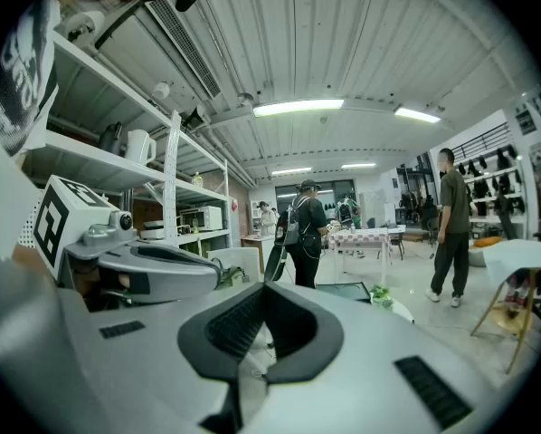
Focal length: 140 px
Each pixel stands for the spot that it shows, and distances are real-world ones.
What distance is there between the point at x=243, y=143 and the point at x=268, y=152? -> ~0.78 metres.
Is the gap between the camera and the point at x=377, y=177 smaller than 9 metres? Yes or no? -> Yes.
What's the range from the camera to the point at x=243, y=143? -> ~2.82 metres.
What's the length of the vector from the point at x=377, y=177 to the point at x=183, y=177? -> ~6.32 metres.
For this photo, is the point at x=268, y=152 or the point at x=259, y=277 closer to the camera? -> The point at x=259, y=277.
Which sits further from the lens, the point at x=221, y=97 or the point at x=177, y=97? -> The point at x=221, y=97.
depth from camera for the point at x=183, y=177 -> ~1.66 metres.
